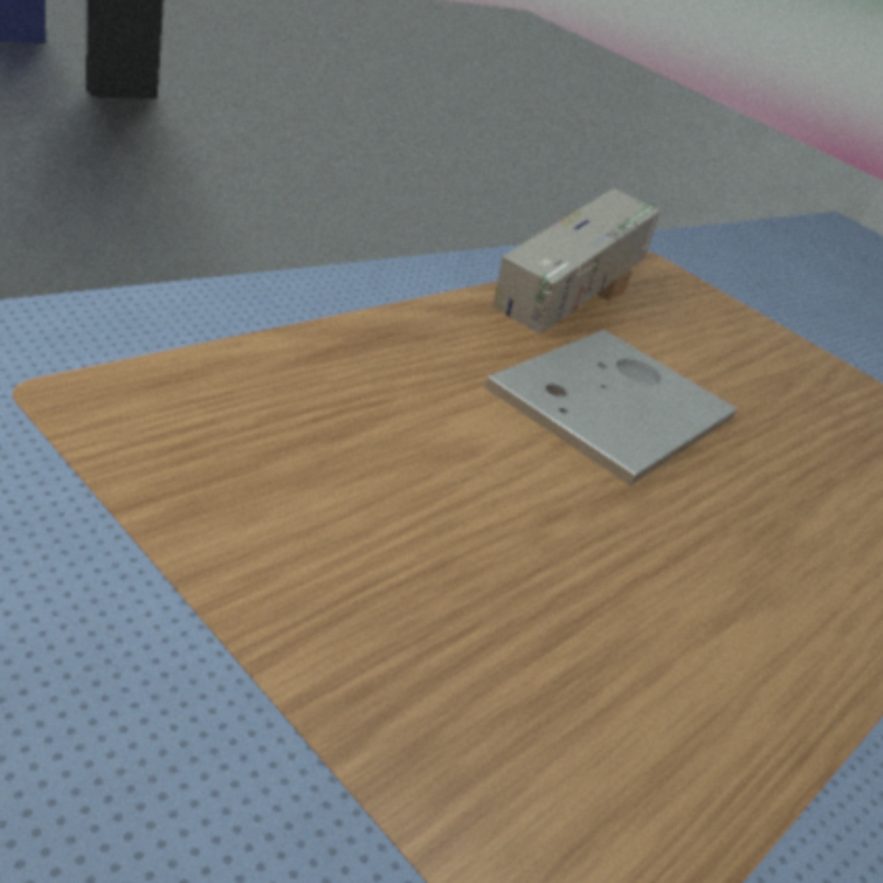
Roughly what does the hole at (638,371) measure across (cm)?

~3.7cm

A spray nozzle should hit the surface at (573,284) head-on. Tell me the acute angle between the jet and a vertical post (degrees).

~89°

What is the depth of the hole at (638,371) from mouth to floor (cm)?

~0.6cm

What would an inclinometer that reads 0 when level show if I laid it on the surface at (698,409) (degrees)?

~0°

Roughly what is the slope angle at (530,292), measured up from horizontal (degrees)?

~79°

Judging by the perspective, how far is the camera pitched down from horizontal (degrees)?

~34°

